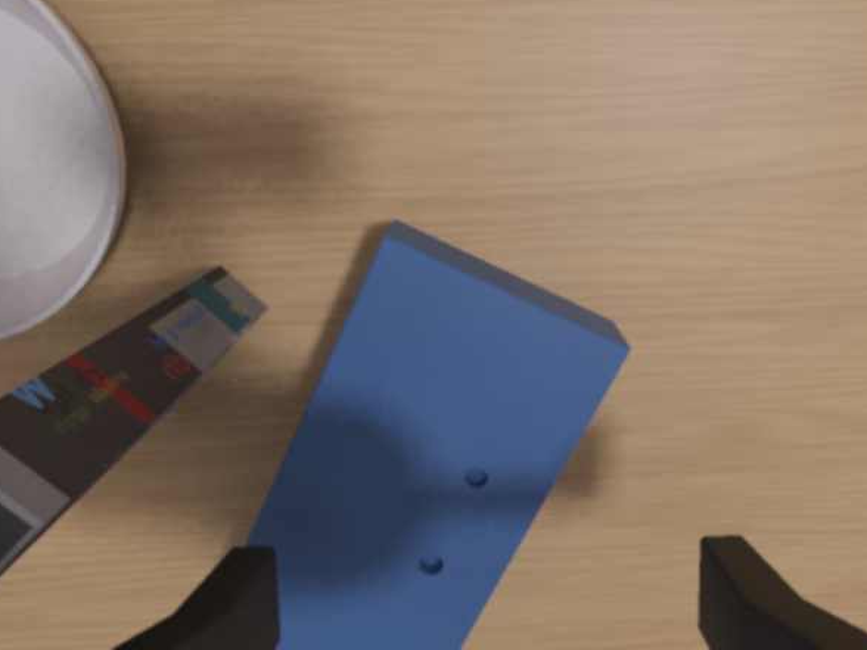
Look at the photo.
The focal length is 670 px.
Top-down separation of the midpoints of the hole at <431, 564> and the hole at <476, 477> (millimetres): 31
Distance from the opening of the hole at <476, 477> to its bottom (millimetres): 3
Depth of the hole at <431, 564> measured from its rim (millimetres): 5
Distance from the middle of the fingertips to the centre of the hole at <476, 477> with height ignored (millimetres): 5
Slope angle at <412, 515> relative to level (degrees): 0
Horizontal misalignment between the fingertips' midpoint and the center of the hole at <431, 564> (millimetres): 28
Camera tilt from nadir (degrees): 18
